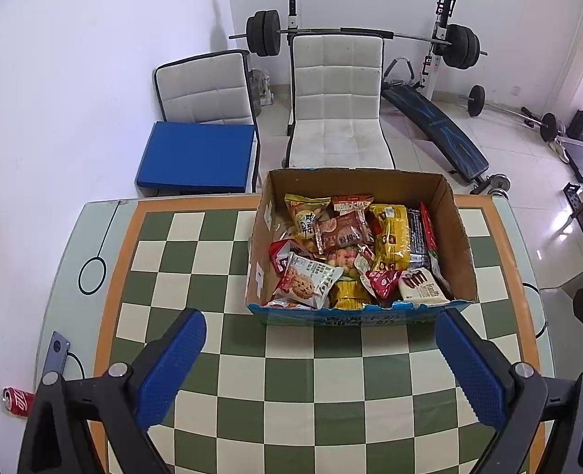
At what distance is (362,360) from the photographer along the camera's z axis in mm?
425

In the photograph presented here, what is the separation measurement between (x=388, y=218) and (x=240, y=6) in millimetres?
1925

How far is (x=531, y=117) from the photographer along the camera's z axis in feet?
6.002

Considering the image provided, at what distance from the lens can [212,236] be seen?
1.911 ft

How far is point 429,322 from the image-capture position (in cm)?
43.2

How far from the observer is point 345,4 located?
1.462m

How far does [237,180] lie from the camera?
100.5 cm

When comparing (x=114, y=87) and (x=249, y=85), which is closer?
(x=114, y=87)

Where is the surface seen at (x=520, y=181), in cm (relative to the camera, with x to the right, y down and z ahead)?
(177.3, -42.3, 162.2)

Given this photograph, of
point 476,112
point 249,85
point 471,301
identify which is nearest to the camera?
point 471,301

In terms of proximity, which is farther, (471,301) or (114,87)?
(114,87)

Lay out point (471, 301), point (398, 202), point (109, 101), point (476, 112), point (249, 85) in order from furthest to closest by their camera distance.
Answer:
point (476, 112)
point (249, 85)
point (109, 101)
point (398, 202)
point (471, 301)

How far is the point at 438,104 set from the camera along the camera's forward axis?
211.6cm

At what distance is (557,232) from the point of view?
1.381 m

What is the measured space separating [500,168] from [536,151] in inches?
27.36

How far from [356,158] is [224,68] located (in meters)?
0.662

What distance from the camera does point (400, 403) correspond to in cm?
37.6

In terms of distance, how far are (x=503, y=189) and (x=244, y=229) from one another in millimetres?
1724

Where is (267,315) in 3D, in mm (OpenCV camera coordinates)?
(-37, 116, 405)

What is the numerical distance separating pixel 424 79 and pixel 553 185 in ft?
4.856

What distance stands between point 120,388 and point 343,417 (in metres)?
0.419

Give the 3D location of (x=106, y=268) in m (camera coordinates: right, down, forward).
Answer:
(-0.445, 0.078, 0.565)

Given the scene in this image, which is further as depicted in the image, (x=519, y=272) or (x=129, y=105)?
(x=129, y=105)
